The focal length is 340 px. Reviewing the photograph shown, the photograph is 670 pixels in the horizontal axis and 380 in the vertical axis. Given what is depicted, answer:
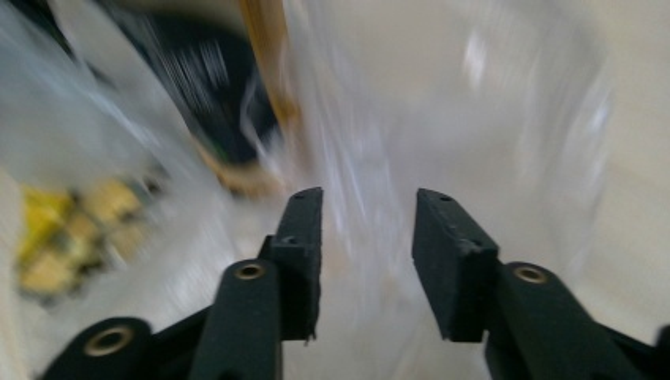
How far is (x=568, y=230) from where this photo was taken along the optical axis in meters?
0.151

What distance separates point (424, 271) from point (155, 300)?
0.122 meters

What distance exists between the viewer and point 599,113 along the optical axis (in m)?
0.180

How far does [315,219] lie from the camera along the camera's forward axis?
8.6 centimetres

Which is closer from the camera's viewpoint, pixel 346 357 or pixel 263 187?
pixel 346 357

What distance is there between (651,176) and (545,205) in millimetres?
52

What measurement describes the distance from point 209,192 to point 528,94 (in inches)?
7.06

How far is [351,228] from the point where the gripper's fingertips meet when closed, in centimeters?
5.1

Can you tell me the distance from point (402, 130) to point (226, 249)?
10.9 cm

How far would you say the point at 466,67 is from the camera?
0.675ft

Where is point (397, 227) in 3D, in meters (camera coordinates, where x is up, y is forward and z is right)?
(-0.017, 0.160, 0.029)

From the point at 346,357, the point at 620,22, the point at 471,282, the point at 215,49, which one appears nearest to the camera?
the point at 471,282

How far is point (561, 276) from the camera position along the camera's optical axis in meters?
0.142

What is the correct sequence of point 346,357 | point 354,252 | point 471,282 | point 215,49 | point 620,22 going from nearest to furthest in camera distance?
1. point 471,282
2. point 215,49
3. point 346,357
4. point 354,252
5. point 620,22

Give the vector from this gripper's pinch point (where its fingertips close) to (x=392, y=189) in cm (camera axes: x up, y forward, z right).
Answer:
(0.7, 5.8, 2.0)

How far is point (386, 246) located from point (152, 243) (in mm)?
110

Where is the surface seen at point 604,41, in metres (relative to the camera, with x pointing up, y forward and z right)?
(0.089, 0.205, 0.162)

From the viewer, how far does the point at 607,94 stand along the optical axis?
0.609 feet

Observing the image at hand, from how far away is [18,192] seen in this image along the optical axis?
0.194 m

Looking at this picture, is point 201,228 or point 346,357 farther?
point 201,228

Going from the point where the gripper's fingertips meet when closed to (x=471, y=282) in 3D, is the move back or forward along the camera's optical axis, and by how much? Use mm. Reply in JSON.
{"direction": "back", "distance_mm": 40}

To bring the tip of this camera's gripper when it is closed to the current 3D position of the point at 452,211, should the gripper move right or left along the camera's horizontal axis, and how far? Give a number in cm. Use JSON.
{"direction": "right", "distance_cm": 2.2}

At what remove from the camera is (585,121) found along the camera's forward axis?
17.8 cm

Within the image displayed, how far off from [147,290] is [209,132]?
0.256ft

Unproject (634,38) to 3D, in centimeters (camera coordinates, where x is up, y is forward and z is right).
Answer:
(9.0, 20.4, 17.9)

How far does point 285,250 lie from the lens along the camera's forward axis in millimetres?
73

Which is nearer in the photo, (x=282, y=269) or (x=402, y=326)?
(x=282, y=269)
